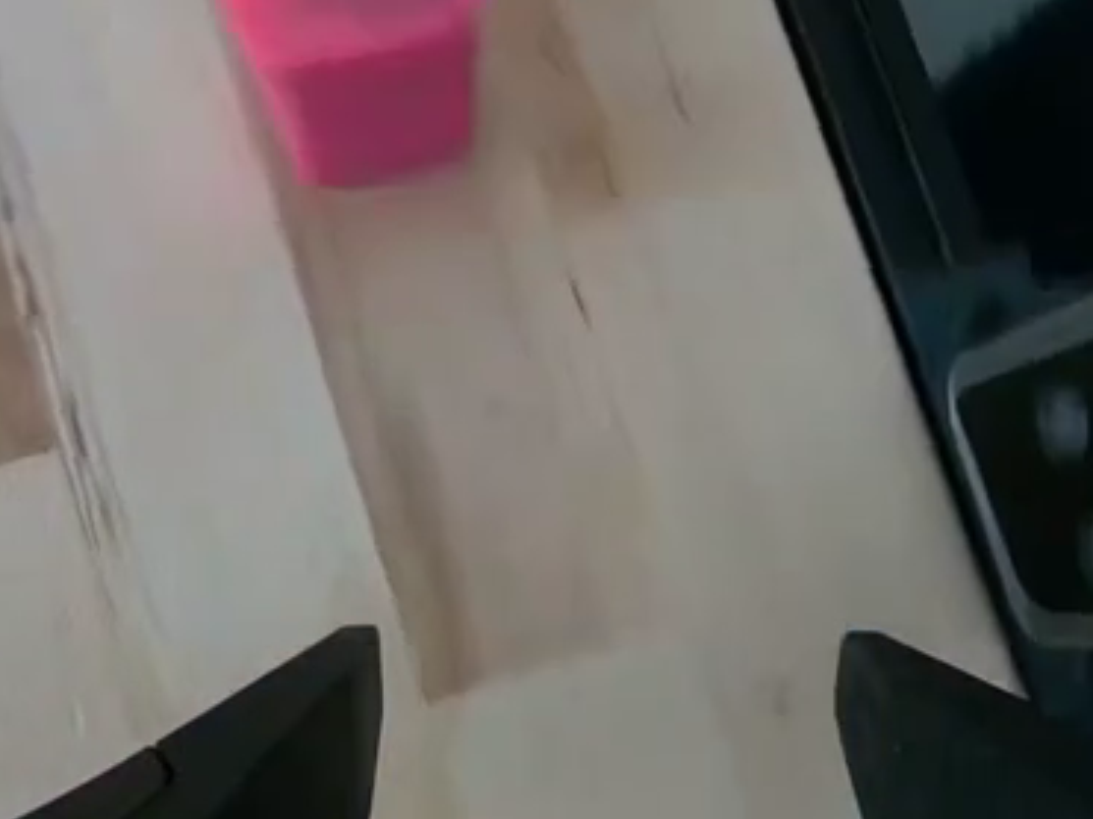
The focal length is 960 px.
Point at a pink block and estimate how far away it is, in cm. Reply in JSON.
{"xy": [360, 48], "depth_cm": 12.4}
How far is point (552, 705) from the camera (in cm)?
15.4
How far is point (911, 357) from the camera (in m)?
0.164
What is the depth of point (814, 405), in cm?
16.2
